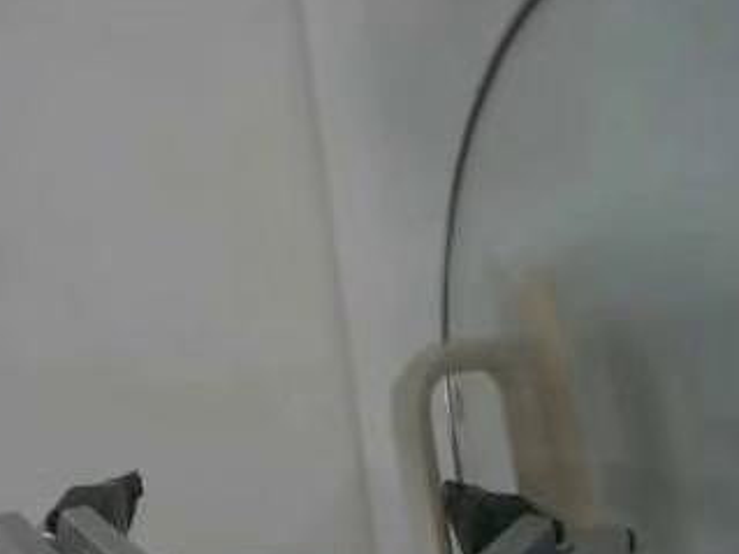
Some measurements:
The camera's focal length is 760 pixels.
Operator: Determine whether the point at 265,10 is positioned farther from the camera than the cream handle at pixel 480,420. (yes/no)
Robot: yes
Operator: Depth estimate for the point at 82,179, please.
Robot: 0.536 metres
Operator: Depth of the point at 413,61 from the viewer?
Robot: 0.357 metres
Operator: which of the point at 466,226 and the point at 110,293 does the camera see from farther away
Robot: the point at 110,293
